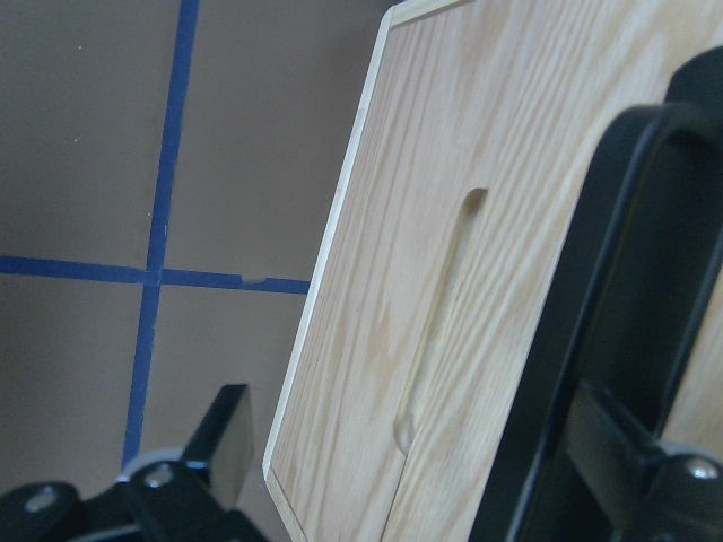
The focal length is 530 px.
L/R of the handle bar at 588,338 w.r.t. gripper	Right
